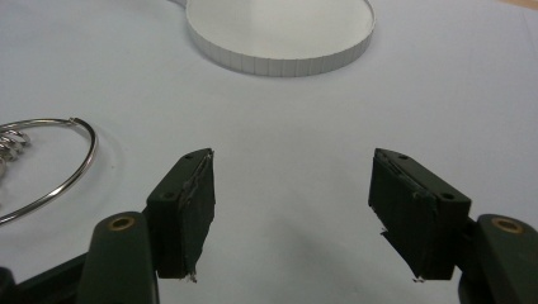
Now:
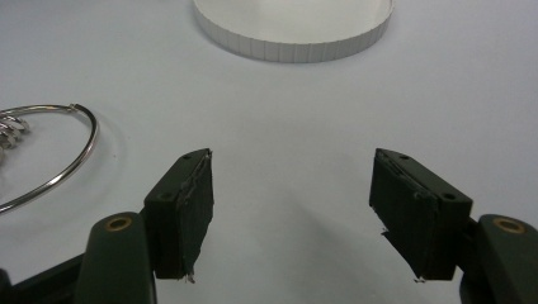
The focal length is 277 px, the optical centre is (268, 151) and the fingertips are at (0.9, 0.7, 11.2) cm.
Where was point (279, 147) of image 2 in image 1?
[274, 154]
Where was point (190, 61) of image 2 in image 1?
[185, 76]
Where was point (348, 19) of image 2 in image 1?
[333, 35]
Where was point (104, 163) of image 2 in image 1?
[102, 174]
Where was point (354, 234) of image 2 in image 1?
[349, 236]
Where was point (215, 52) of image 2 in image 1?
[208, 67]
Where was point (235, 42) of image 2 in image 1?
[227, 58]
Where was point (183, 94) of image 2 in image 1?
[178, 107]
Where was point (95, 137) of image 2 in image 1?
[95, 149]
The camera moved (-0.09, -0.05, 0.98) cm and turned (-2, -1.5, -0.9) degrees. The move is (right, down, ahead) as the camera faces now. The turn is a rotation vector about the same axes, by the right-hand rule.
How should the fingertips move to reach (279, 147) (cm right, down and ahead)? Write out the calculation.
In image 1: (274, 154)
Lens distortion: small
Without the rotation = (274, 154) rotated by (2, 1.5, 0.9) degrees = (281, 144)
Parallax in y = 144 − 147 = -3 px, too small to triangulate
Depth by eye ≈ 15.7 cm
Right of the camera = (x − centre x) × depth / focal length = (279 − 268) × 15.7 / 277 = 0.6 cm
Down from the camera = (y − centre y) × depth / focal length = (147 − 151) × 15.7 / 277 = -0.2 cm
From the fingertips = (right, down, depth) − fingertips = (0.6, -0.2, 15.7) − (0.9, 0.7, 11.2) = (-0.3, -0.9, 4.5) cm
Is that point where the fingertips would close? no
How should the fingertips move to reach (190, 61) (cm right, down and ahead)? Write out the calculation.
In image 1: (185, 76)
Lens distortion: small
Without the rotation = (185, 76) rotated by (2, 1.5, 0.9) degrees = (193, 65)
Parallax in y = 65 − 61 = 4 px, too small to triangulate
Depth by eye ≈ 19.9 cm
Right of the camera = (x − centre x) × depth / focal length = (190 − 268) × 19.9 / 277 = -5.6 cm
Down from the camera = (y − centre y) × depth / focal length = (61 − 151) × 19.9 / 277 = -6.5 cm
From the fingertips = (right, down, depth) − fingertips = (-5.6, -6.5, 19.9) − (0.9, 0.7, 11.2) = (-6.5, -7.2, 8.7) cm
Is that point where the fingertips would close? no
